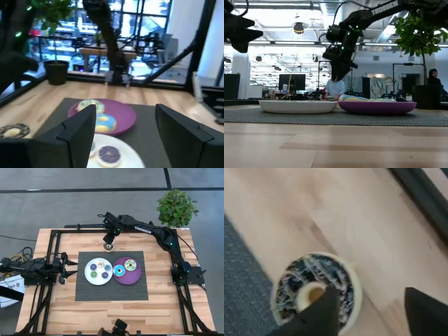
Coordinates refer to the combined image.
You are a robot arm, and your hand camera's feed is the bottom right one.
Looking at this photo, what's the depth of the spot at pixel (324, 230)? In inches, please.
Around 9.0 in.

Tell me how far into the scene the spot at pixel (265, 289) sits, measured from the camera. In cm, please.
Around 22.6 cm.

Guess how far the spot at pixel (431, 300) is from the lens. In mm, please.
Around 85 mm.

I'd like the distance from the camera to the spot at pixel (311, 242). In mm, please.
Around 227 mm.

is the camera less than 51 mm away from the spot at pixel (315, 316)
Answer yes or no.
No.

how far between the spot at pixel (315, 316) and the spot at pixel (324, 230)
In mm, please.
Around 160 mm.

